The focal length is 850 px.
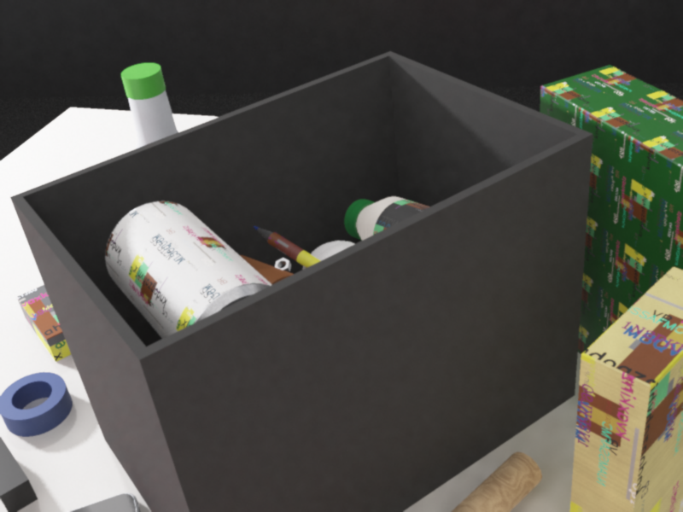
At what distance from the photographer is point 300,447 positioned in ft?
1.565

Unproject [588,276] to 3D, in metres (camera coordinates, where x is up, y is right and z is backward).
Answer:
(-0.015, 0.182, -0.624)

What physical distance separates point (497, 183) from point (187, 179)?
0.735ft

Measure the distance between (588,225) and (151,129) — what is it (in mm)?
337

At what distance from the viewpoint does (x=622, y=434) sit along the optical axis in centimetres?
42.6

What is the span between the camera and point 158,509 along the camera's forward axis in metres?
0.552

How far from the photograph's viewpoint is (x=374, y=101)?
65.5 cm

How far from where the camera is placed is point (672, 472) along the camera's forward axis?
477 mm

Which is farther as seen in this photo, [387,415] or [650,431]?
[387,415]

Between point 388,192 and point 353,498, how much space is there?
273 mm

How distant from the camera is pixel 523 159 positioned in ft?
1.849

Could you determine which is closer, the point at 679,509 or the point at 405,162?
the point at 679,509

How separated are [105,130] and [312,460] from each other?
2.438ft

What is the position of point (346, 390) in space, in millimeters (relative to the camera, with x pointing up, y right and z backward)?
(-76, 3, -479)

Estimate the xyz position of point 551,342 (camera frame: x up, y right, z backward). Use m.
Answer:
(-0.060, 0.146, -0.586)

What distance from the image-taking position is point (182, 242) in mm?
491

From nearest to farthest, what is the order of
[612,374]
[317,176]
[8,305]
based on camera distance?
[612,374]
[317,176]
[8,305]

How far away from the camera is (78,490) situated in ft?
2.013

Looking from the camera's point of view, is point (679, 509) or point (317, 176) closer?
point (679, 509)

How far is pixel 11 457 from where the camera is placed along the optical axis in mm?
617

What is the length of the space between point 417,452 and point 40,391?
33.1cm

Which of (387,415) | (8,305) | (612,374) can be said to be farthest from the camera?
(8,305)
